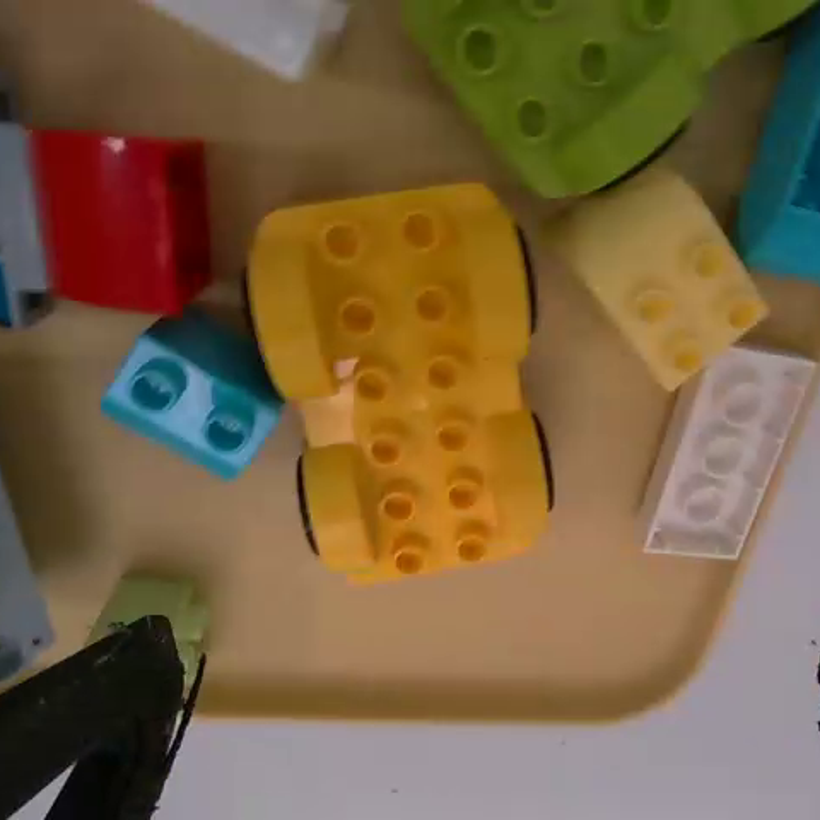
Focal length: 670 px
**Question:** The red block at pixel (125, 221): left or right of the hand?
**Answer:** left

